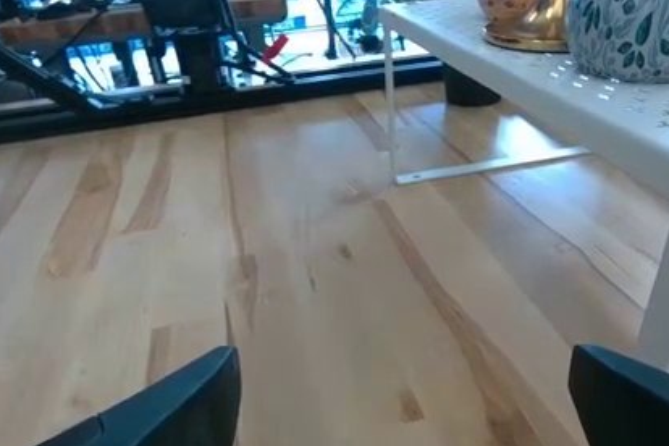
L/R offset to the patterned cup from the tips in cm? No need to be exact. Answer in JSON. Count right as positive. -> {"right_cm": 8}
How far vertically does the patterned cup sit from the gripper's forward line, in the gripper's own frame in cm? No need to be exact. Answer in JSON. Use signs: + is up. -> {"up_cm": 8}
